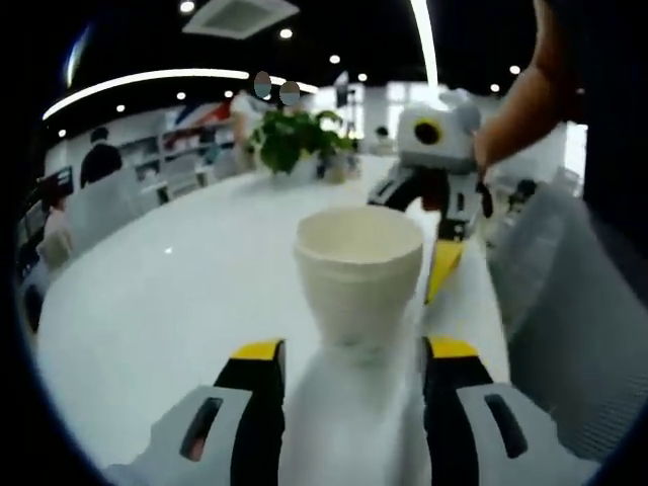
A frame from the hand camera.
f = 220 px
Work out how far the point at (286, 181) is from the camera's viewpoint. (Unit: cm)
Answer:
around 82.7 centimeters
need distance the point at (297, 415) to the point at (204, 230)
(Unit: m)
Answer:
around 0.459 meters
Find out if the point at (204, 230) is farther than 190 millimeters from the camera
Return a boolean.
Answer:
true
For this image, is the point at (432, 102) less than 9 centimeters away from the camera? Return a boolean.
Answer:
false
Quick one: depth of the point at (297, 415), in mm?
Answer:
around 120 millimeters
